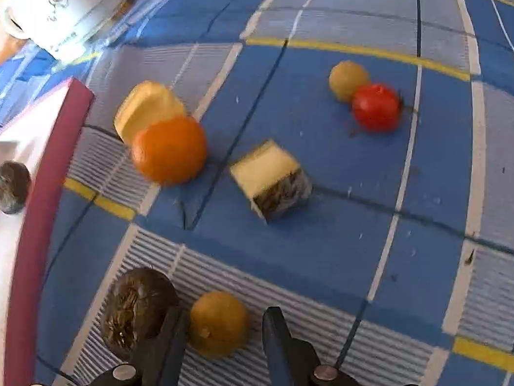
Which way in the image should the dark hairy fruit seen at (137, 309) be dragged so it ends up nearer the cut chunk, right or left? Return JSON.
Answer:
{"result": "right"}
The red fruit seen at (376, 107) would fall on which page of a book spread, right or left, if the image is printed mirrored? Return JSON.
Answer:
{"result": "left"}
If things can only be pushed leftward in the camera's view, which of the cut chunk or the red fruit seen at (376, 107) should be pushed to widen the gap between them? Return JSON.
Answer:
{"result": "the cut chunk"}
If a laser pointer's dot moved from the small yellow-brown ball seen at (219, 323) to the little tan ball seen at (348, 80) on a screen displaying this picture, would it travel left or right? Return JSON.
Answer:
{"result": "right"}
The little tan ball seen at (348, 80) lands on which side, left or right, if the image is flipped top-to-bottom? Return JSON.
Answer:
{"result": "right"}
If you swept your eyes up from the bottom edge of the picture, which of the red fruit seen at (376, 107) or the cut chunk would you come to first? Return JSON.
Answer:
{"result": "the cut chunk"}
